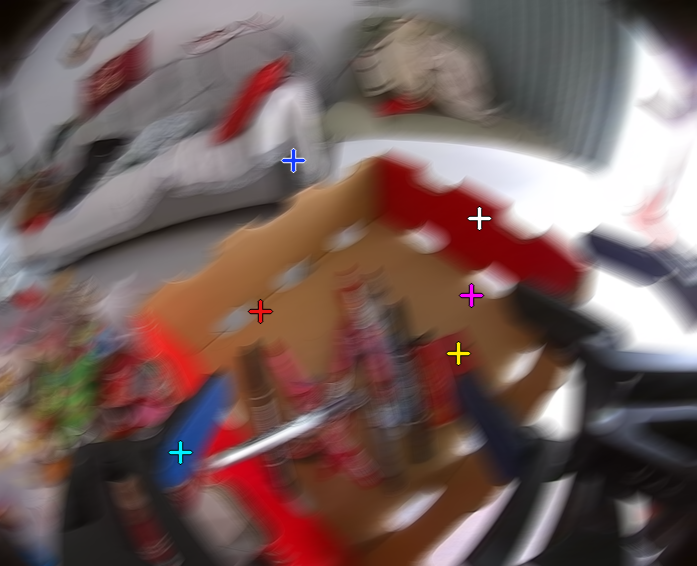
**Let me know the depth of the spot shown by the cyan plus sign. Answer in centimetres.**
6.2

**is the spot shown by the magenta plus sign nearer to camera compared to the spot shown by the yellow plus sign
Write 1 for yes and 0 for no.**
0

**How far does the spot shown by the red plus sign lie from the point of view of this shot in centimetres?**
26.1

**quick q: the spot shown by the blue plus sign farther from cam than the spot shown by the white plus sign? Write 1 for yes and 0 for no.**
1

